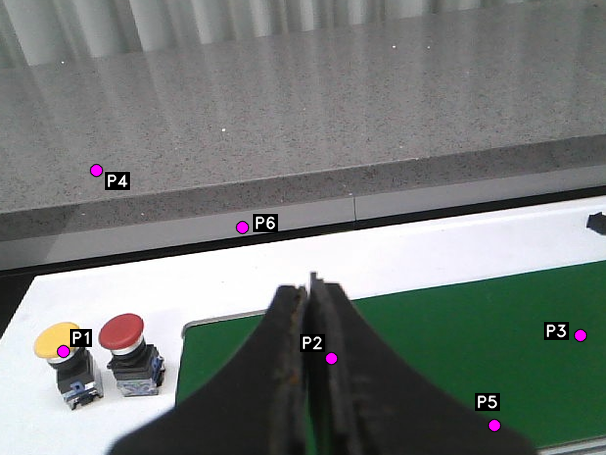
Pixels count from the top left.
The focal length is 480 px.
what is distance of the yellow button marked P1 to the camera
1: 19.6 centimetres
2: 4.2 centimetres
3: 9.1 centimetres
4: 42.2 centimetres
4
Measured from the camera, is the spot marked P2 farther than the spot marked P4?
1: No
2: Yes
1
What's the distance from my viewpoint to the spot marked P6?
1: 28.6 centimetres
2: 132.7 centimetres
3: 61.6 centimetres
3
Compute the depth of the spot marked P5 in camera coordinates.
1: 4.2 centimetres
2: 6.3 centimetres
2
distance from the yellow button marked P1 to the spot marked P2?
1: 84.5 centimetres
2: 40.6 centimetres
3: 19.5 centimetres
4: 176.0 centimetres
2
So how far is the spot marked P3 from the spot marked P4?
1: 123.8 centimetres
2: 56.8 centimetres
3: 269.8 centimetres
2
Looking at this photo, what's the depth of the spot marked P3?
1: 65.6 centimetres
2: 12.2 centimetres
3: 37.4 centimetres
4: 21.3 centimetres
3
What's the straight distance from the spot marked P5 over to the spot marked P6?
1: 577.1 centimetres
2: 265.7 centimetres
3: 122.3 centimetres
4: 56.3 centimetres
4
